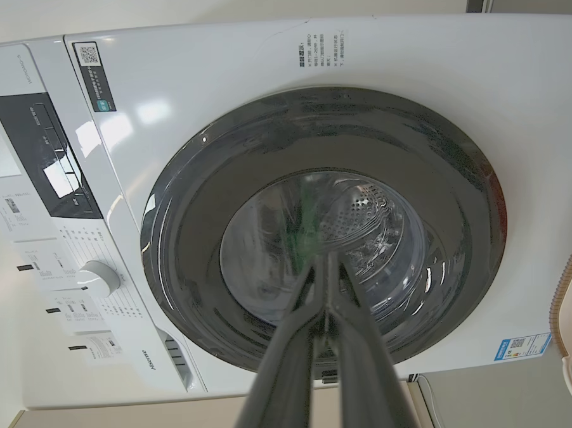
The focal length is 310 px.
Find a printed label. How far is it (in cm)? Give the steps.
Position in the image: (322, 53)
Opposite edges: (297, 50), (344, 48)
Size in pixels = √((344 − 297)² + (50 − 48)²) = 47 px
Physical size ≈ 4.7 cm
Depth = focal length × physical size ÷ size in pixels = 310 × 4.7 ÷ 47 = 31.0 cm
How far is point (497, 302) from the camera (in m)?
0.502
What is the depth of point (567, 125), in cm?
37.2
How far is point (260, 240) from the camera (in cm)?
43.8
